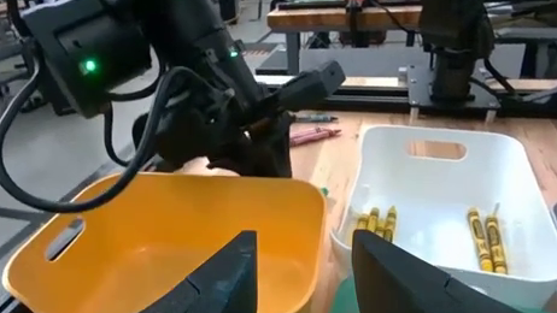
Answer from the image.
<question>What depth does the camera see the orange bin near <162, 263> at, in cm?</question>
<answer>Looks like 34.2 cm.</answer>
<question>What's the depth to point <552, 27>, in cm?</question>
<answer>About 157.0 cm.</answer>
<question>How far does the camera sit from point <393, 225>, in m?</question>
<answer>Point <393, 225> sits about 0.371 m away.</answer>
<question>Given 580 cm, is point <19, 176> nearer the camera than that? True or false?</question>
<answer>true</answer>
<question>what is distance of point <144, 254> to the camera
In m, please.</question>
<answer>Estimated at 0.351 m.</answer>
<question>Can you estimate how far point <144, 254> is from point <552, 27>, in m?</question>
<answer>That's roughly 1.811 m.</answer>
